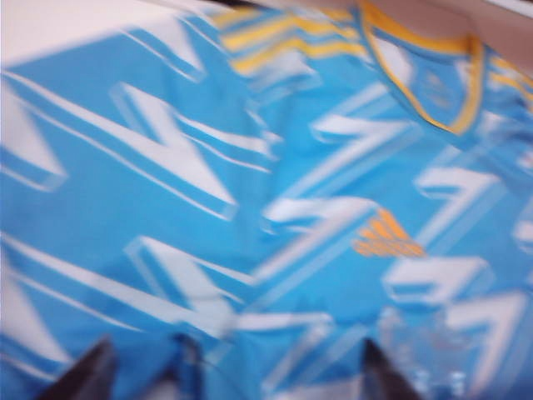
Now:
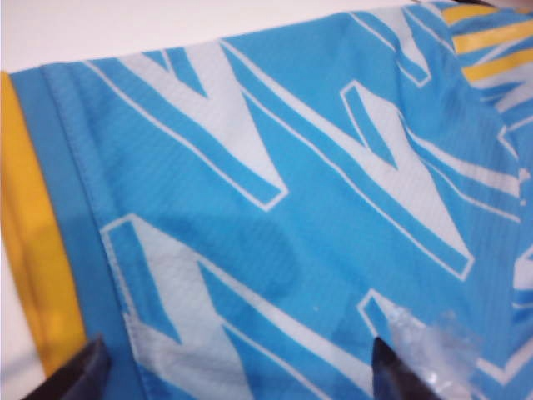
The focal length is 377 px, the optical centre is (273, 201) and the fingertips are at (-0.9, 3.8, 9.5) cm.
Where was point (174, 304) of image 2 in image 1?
out of view
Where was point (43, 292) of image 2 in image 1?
out of view
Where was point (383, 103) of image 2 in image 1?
[152, 99]
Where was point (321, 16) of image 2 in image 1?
[96, 38]
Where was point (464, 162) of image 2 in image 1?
[226, 133]
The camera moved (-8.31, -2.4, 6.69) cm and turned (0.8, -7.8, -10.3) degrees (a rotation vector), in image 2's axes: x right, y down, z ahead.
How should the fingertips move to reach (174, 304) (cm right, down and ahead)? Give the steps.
Match in image 1: out of view, so can't triangulate
Estimated depth ≈ 12.0 cm
Right of the camera = (x - centre x) · depth / focal length = (174 - 273) · 12.0 / 377 = -3.2 cm
Down from the camera = (y - centre y) · depth / focal length = (304 - 201) · 12.0 / 377 = 3.3 cm
Offset = (right, down, depth) - fingertips = (-3.2, 3.3, 12.0) - (-0.9, 3.8, 9.5) = (-2.3, -0.5, 2.5) cm
If I closed now, would that point be between the fingertips? no
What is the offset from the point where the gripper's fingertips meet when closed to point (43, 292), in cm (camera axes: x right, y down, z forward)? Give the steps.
Match in image 1: out of view, so can't triangulate
Estimated depth ≈ 10.9 cm
Right of the camera = (x - centre x) · depth / focal length = (43 - 273) · 10.9 / 377 = -6.6 cm
Down from the camera = (y - centre y) · depth / focal length = (292 - 201) · 10.9 / 377 = 2.6 cm
Offset = (right, down, depth) - fingertips = (-6.6, 2.6, 10.9) - (-0.9, 3.8, 9.5) = (-5.7, -1.2, 1.4) cm
If I closed now, would that point be between the fingertips? no
